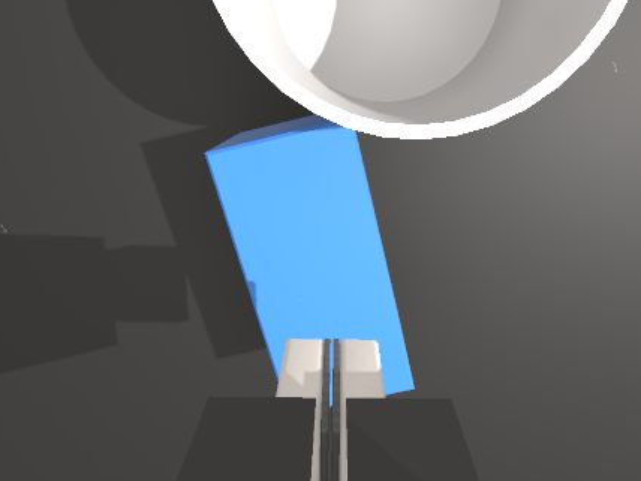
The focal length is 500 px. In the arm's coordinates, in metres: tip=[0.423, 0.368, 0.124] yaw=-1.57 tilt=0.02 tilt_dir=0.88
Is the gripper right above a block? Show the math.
Block: pixel (310, 240)
Where the gripper would land: (335, 288)
Gap right in the image ≈ -0.008 m
Gap up in the image ≈ 0.015 m
Image right, in the arm's axes = (cos(yaw), sin(yaw)) = (cos(-1.57), sin(-1.57)) = (0.001, -1.000)
Image up, in the arm's axes = (-sin(yaw), cos(yaw)) = (1.000, 0.001)
Move = gap right × image right + gap up × image up = -0.008 × (0.001, -1.000) + 0.015 × (1.000, 0.001) = (0.015, 0.008) m
New position = tip + move = (0.423, 0.368) + (0.015, 0.008) = (0.438, 0.376) m
Length of the move = √(0.015² + 0.008²) = 0.017 m
Lined up (within 0.02 m)? 0.017 < 0.02, so yes
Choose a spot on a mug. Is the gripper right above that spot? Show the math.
Mug: pixel (420, 20)
Where the gripper would land: (335, 288)
Gap right in the image ≈ 0.028 m
Gap up in the image ≈ 0.083 m
Image right, in the arm's axes = (cos(yaw), sin(yaw)) = (cos(-1.57), sin(-1.57)) = (0.001, -1.000)
Image up, in the arm's axes = (-sin(yaw), cos(yaw)) = (1.000, 0.001)
Move = gap right × image right + gap up × image up = 0.028 × (0.001, -1.000) + 0.083 × (1.000, 0.001) = (0.083, -0.028) m
New position = tip + move = (0.423, 0.368) + (0.083, -0.028) = (0.506, 0.340) m
Length of the move = √(0.083² + (-0.028)²) = 0.088 m
Lined up (within 0.02 m)? 0.088 ≥ 0.02, so no
